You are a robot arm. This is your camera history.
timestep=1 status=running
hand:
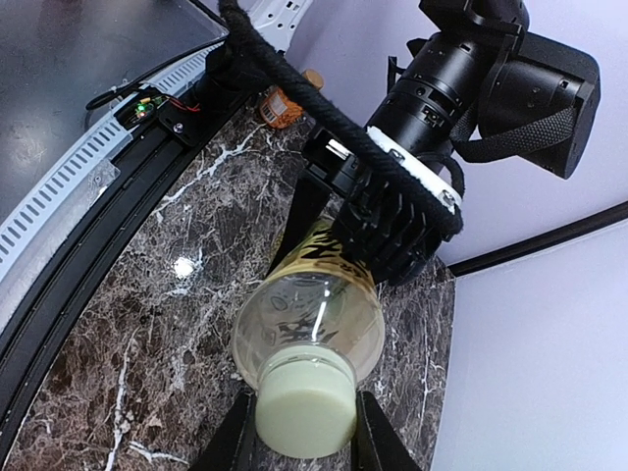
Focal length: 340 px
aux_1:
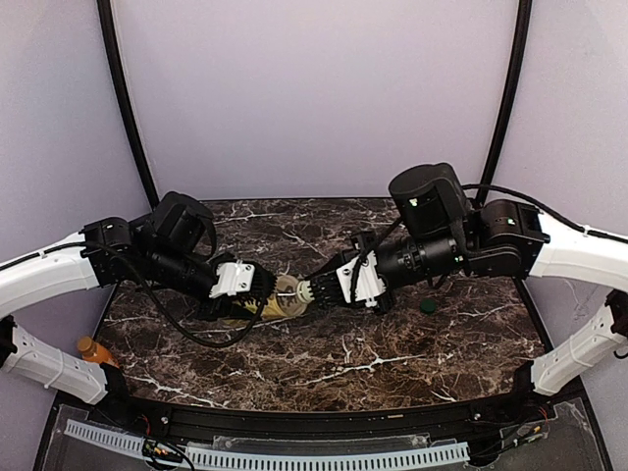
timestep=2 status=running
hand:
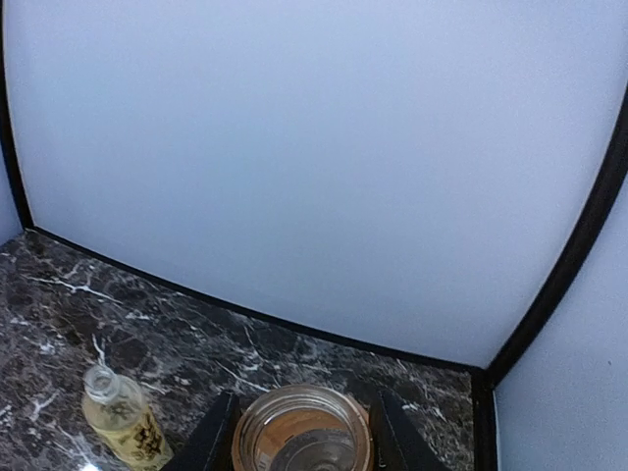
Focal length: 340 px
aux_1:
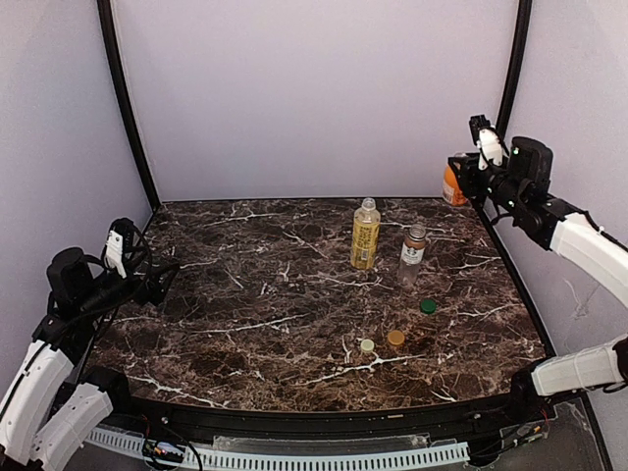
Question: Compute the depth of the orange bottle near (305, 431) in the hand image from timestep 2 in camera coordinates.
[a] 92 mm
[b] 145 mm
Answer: a

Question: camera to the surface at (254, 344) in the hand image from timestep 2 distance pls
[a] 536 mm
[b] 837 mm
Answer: a

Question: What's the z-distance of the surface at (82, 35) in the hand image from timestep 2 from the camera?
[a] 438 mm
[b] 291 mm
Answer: a

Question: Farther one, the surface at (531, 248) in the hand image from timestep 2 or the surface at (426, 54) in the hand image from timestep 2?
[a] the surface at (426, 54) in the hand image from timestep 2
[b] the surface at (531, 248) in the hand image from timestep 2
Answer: b

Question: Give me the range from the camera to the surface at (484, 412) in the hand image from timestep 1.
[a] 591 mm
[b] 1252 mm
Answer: a

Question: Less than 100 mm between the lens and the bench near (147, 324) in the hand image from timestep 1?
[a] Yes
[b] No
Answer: b

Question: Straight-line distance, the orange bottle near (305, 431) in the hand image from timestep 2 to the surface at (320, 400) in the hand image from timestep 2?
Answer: 12 mm.

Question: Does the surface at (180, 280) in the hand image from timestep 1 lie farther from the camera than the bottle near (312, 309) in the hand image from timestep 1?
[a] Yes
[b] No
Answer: a

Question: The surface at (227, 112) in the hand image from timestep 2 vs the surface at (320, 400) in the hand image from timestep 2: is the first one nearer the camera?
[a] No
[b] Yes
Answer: a

